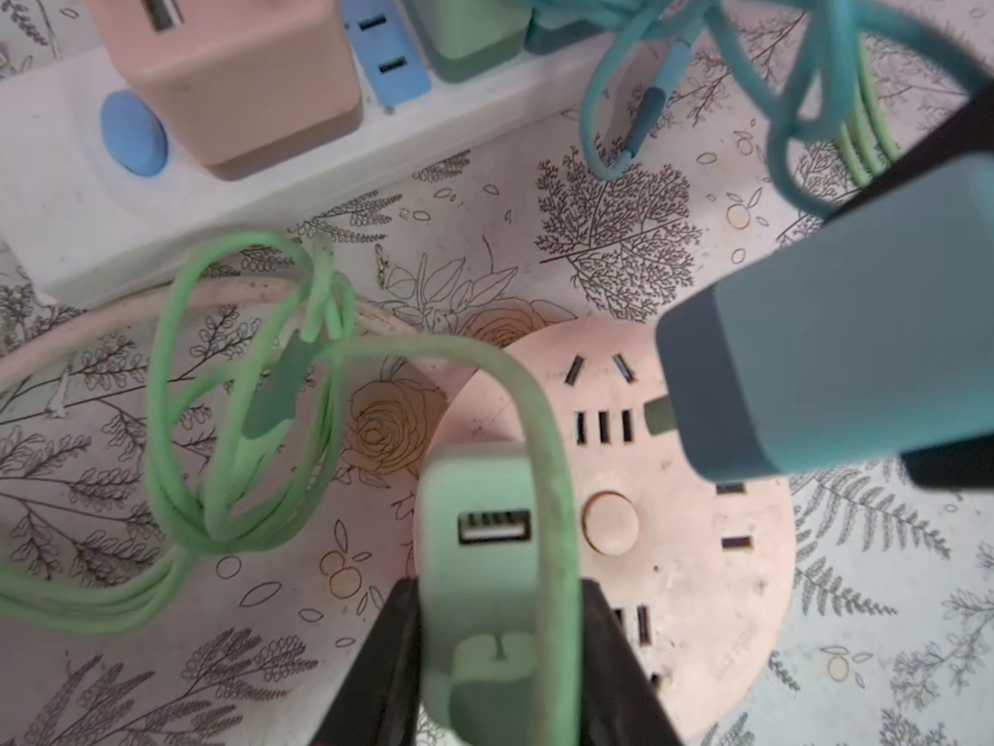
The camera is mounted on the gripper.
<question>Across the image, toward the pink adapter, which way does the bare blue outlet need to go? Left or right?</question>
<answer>left</answer>
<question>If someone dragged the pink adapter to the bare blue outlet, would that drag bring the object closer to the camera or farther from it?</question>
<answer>farther</answer>
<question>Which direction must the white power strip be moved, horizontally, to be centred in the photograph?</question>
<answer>right</answer>
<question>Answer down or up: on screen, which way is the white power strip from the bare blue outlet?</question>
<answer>down</answer>
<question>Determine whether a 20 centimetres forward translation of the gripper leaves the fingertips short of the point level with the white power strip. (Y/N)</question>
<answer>N</answer>
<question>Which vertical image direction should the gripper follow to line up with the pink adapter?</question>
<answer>up</answer>
